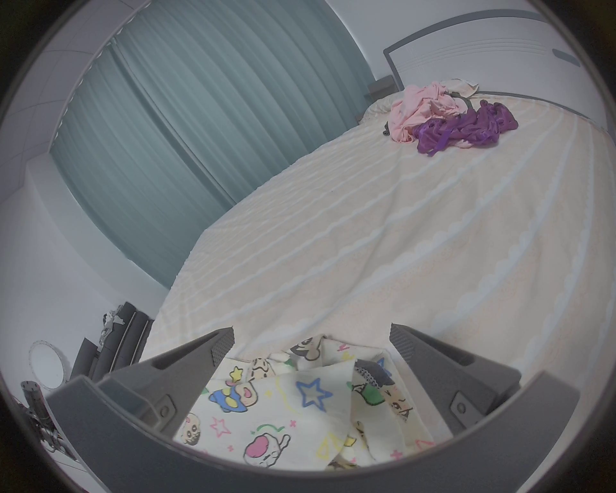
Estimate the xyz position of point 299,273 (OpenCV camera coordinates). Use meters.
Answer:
(-0.013, 0.044, 0.267)

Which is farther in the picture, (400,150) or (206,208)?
(206,208)

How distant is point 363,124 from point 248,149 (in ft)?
2.98

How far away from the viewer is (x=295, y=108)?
1.10m

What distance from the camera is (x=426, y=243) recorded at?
0.17 metres

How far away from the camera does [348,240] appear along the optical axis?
0.26 metres

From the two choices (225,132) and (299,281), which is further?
(225,132)

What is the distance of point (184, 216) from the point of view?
1.39m

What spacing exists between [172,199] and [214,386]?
68.04 inches

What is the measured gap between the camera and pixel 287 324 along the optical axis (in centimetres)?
20.8

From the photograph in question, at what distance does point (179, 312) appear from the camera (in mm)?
436

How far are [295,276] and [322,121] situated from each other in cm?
145.4

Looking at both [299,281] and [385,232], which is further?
[299,281]

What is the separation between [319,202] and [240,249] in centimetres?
26.9

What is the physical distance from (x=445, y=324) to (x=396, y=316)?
0.153 feet

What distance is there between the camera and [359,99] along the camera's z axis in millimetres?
1190

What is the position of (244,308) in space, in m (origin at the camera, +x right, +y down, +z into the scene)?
(-0.114, 0.112, 0.279)

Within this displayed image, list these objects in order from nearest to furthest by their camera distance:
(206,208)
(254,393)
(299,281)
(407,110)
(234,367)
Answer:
1. (254,393)
2. (234,367)
3. (299,281)
4. (407,110)
5. (206,208)

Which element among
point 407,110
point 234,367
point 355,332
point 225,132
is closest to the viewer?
point 355,332

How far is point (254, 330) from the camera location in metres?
0.23

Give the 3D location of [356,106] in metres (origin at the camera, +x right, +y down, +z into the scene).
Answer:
(0.455, -1.303, 1.220)

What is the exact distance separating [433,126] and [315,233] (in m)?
0.40

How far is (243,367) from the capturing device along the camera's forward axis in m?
0.18
